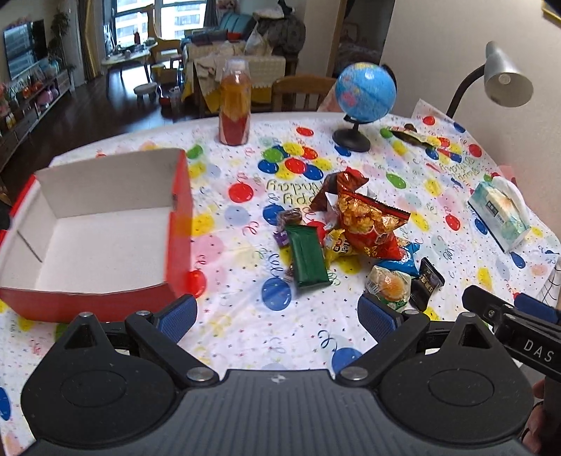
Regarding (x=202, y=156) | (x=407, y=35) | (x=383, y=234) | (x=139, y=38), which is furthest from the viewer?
(x=139, y=38)

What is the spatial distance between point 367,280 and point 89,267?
39.9cm

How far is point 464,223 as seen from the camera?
448 millimetres

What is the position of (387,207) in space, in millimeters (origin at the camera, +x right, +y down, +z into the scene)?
(135, -33, 303)

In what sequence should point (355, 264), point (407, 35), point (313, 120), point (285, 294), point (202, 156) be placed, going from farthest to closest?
point (407, 35), point (313, 120), point (202, 156), point (355, 264), point (285, 294)

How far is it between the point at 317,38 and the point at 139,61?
7.544 feet

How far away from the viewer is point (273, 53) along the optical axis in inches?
68.34

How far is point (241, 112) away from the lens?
1.569 feet

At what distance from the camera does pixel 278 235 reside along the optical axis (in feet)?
1.269

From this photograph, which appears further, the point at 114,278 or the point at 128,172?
the point at 128,172

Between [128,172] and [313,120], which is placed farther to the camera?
[313,120]

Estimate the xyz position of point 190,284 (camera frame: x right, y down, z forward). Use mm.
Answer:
(-111, 64, 321)

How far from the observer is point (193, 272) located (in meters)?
0.335

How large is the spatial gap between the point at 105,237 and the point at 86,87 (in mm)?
4347

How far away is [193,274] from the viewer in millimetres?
332

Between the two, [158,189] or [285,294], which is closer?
[285,294]

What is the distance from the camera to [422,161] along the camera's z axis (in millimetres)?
583

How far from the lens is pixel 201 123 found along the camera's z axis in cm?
58.7

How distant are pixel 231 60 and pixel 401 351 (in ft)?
1.686

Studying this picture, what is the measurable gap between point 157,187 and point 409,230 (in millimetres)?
428

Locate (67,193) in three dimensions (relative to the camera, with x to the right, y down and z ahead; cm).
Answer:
(-34.7, -6.8, 32.8)

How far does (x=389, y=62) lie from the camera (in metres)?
1.001

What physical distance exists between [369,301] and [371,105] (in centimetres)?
47.7
